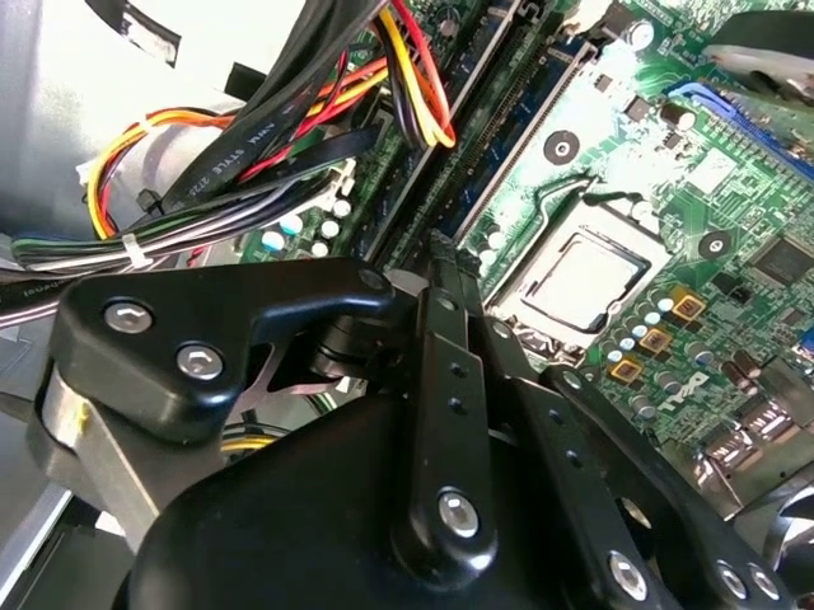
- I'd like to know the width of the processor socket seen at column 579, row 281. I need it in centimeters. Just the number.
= 5.5
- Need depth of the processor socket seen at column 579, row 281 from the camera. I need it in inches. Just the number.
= 7.5
